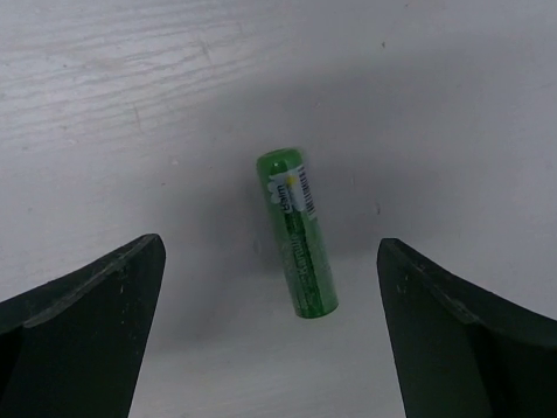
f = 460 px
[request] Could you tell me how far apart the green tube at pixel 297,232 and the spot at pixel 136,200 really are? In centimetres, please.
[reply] approx. 6.5 centimetres
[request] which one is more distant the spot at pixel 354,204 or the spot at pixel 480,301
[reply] the spot at pixel 354,204
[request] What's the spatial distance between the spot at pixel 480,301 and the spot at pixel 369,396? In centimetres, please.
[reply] approx. 14.2 centimetres
